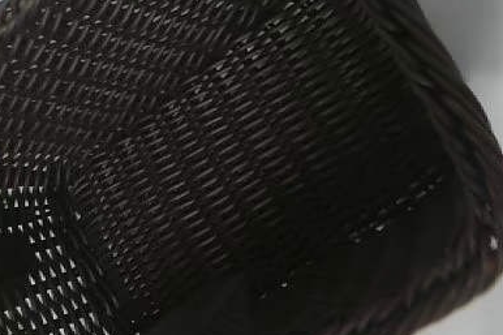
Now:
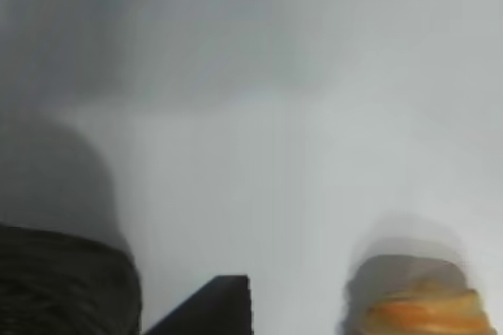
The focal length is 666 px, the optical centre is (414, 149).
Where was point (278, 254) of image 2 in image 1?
out of view
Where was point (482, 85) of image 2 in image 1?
out of view
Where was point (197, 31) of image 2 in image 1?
out of view
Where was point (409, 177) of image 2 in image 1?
out of view
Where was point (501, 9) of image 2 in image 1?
out of view
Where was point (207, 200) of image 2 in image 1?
out of view
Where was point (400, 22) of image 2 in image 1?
out of view
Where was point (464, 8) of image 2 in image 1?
out of view
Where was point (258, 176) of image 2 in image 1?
out of view
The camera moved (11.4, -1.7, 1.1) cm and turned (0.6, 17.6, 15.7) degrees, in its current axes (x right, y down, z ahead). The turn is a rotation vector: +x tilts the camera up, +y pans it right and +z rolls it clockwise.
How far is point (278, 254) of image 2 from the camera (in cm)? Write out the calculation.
Match in image 1: out of view, so can't triangulate
Depth ≈ 33.1 cm
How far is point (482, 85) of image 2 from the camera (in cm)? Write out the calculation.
Match in image 1: out of view, so can't triangulate
Depth ≈ 33.6 cm
